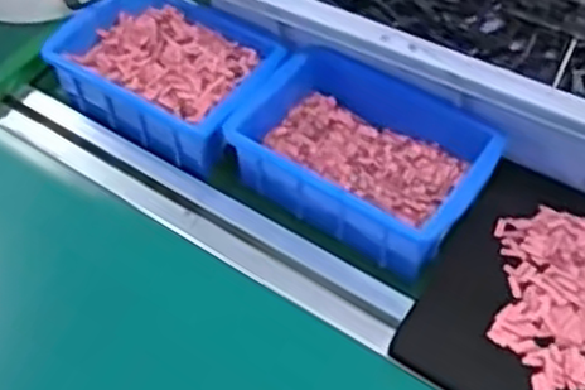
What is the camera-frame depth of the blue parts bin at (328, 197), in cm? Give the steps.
Opposite edges: (259, 90), (466, 212)
Real span parallel to the image plane ≈ 14.9 cm
Apparent span = √((466 - 259)² + (212 - 90)²) = 240 px
Focal length ≈ 890 px
Depth = focal length · real span / apparent span = 890 · 14.9 / 240 = 55.3 cm
